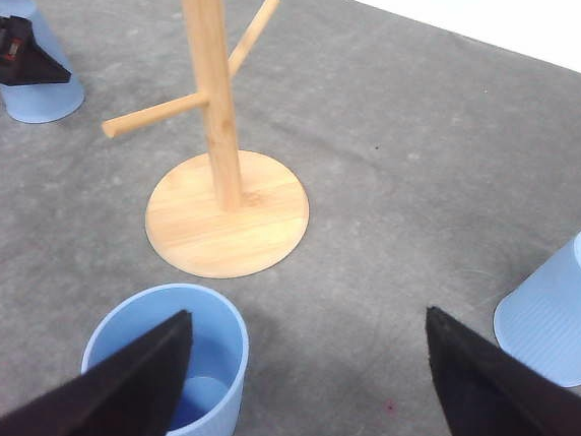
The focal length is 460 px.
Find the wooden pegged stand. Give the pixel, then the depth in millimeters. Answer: (x=224, y=216), 424 millimetres
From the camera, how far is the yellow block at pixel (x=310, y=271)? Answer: yellow block not found
